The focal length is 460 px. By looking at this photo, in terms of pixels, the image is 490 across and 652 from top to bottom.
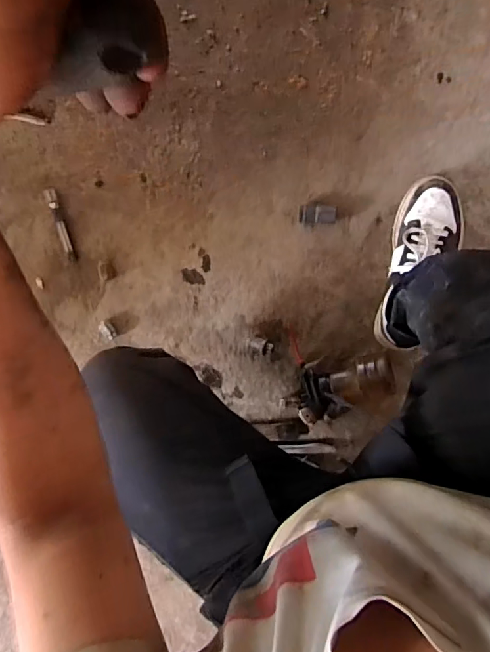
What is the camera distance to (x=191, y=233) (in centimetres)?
79.6

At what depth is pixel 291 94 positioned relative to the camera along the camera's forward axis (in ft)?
2.452

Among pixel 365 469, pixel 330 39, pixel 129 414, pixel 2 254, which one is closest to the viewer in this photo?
pixel 2 254

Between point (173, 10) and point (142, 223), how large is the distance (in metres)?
0.339

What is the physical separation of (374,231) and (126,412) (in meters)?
0.488

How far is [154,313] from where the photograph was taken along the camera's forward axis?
32.55 inches

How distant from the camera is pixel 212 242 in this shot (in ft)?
2.618

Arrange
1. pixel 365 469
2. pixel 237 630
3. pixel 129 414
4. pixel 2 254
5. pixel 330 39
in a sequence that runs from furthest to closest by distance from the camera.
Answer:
pixel 330 39, pixel 129 414, pixel 365 469, pixel 2 254, pixel 237 630

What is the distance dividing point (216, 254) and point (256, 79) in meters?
0.290

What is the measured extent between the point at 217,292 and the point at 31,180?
383mm

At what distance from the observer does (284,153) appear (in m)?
0.762

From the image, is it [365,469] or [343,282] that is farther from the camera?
[343,282]

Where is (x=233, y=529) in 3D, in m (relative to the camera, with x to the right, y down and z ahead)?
(-0.013, 0.229, 0.517)

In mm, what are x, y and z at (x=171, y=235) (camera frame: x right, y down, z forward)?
(-127, -156, 795)

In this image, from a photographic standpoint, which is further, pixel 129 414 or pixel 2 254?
pixel 129 414

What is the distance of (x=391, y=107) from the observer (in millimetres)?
737

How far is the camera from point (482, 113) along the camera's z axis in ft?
2.396

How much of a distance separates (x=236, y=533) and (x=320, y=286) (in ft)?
1.413

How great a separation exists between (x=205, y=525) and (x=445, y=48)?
30.43 inches

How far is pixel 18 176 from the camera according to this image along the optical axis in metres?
0.815

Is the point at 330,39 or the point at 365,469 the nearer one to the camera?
the point at 365,469

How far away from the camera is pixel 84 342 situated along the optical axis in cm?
84.7

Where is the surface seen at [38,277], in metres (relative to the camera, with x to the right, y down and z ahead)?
(-0.372, -0.087, 0.831)
